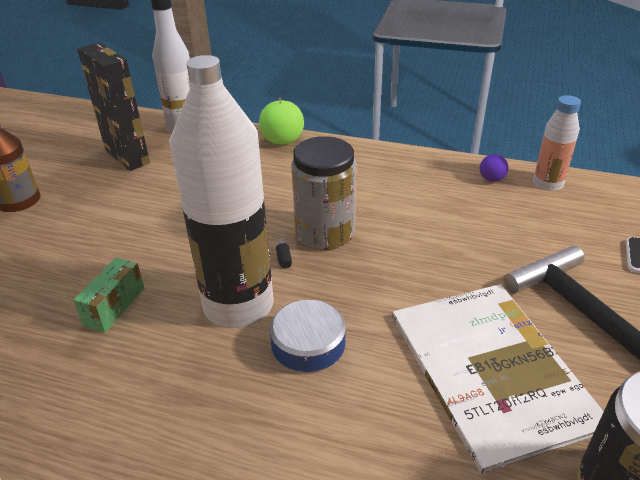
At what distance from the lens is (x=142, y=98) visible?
2793 mm

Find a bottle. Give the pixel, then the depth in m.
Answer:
(558, 145), 0.881 m

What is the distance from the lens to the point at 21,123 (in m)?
1.131

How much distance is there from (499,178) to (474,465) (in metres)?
0.485

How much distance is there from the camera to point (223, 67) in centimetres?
304.4

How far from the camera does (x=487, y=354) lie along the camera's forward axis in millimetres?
673

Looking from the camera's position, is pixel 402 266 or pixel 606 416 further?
pixel 402 266

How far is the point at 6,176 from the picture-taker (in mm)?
878

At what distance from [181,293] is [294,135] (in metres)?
0.374

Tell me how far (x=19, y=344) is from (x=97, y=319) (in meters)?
0.096

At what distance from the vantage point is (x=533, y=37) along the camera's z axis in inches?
128.71

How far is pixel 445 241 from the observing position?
841mm

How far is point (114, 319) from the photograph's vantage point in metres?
0.733

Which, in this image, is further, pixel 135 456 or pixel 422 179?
pixel 422 179

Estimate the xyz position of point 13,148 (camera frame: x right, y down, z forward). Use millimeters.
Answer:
(-437, -131, 870)

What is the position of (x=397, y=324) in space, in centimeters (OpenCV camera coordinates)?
(9.1, 9.9, 71.8)

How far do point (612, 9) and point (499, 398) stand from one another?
3.654 meters

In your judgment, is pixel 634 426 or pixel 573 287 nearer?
pixel 634 426
